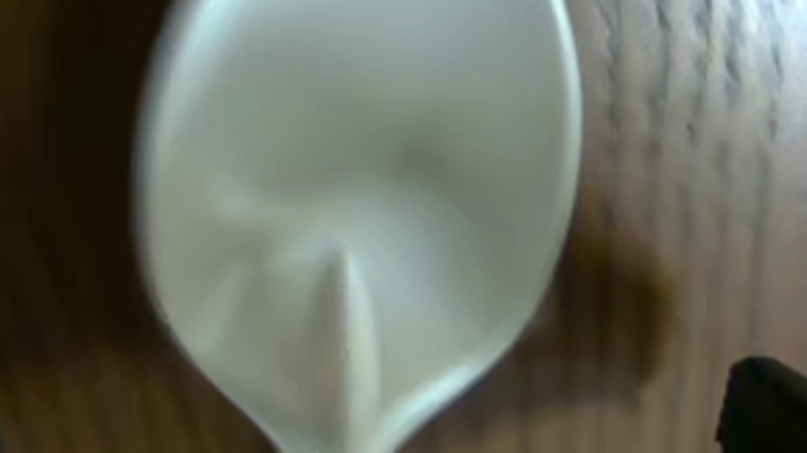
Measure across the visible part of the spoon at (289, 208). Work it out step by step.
Real size ~ 4.0 cm
Edge pixels: (134, 199), (566, 226)
Size in the image = sqrt((566 - 134)**2 + (226 - 199)**2) = 433 px
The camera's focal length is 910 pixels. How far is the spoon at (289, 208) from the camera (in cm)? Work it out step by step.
Depth = focal length * real size / size in the image = 910 * 4.0 / 433 = 8.4 cm
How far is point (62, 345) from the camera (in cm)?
9.3
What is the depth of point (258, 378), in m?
0.086
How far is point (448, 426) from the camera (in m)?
0.101
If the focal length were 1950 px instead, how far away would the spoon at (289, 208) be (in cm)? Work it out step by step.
Depth = focal length * real size / size in the image = 1950 * 4.0 / 433 = 18.0 cm
